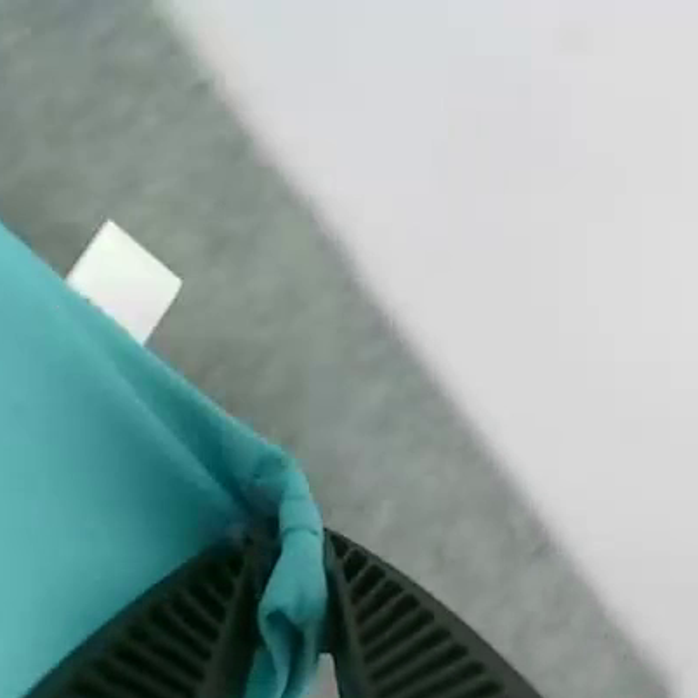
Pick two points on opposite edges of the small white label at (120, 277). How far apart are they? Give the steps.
Real size ≈ 3.4 cm
Endpoints: (86, 249), (164, 313)
Size in pixels = √((164 − 86)² + (313 − 249)²) = 101 px
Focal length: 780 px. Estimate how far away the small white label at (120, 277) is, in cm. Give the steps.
Depth = focal length × real size / size in pixels = 780 × 3.4 / 101 = 26.3 cm
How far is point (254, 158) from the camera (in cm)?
32.0
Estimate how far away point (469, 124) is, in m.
0.278
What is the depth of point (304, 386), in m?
0.330
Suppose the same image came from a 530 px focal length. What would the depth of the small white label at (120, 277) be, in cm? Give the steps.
Depth = focal length × real size / size in pixels = 530 × 3.4 / 101 = 17.8 cm
